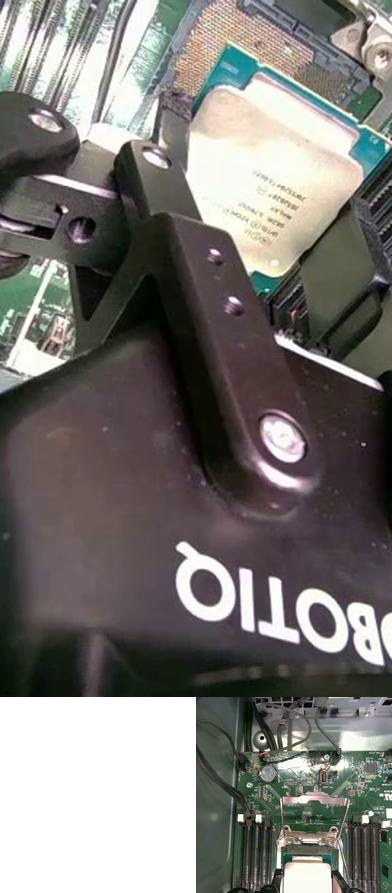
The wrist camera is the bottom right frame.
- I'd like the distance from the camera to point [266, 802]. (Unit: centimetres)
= 19.7
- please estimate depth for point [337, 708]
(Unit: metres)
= 0.218
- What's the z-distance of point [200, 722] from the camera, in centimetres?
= 11.8
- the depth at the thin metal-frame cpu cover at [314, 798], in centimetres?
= 14.4
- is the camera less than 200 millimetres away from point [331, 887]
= Yes.
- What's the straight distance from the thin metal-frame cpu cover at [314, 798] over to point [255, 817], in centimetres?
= 8.6
